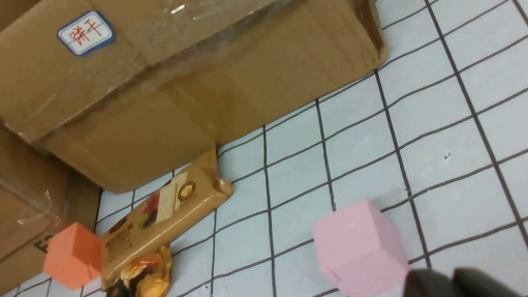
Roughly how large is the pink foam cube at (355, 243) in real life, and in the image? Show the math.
True span ≈ 5.0 cm
Edge pixels: (341, 210), (378, 294)
Span in the image = sqrt((378 - 341)^2 + (294 - 210)^2) = 92 px
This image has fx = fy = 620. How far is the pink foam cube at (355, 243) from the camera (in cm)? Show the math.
Distance = focal length * true span / span in the image = 620 * 5.0 / 92 = 33.7 cm
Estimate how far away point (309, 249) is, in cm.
39.9
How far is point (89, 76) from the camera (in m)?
0.46
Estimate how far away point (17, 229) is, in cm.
54.5
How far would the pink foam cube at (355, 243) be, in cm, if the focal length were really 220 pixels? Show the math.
Distance = focal length * true span / span in the image = 220 * 5.0 / 92 = 12.0 cm
